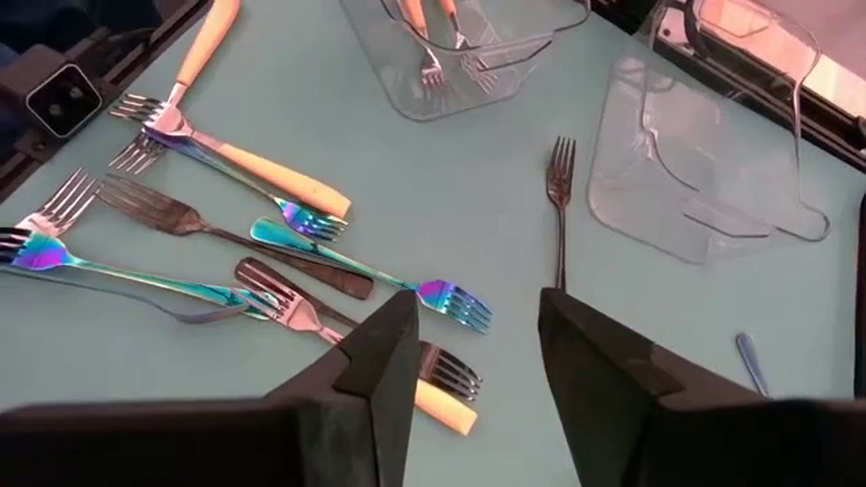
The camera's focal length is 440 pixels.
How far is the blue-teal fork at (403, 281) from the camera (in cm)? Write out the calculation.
Real size ≈ 20.3 cm
Opposite edges: (255, 220), (490, 318)
Size in the image = √((490 − 255)² + (318 − 220)²) = 255 px
Depth = focal length × real size ÷ size in the image = 440 × 20.3 ÷ 255 = 35.0 cm
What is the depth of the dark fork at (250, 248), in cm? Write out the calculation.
Real size ≈ 21.1 cm
Opposite edges: (103, 188), (367, 296)
Size in the image = √((367 − 103)² + (296 − 188)²) = 285 px
Depth = focal length × real size ÷ size in the image = 440 × 21.1 ÷ 285 = 32.6 cm
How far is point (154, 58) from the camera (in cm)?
37.0
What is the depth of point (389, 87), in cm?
41.7
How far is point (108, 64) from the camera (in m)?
0.341
